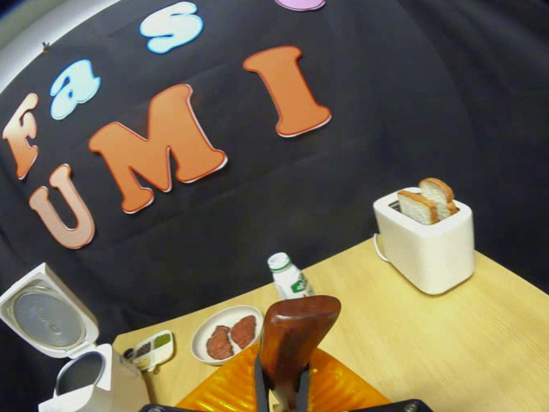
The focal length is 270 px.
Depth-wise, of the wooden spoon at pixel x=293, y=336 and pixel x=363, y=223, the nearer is the wooden spoon at pixel x=293, y=336.
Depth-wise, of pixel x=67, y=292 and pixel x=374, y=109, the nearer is pixel x=67, y=292.
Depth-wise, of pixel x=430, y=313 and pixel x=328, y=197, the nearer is pixel x=430, y=313.
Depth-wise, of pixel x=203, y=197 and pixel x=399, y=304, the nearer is pixel x=399, y=304.
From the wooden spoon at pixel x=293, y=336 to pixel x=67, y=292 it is 55.8 cm.
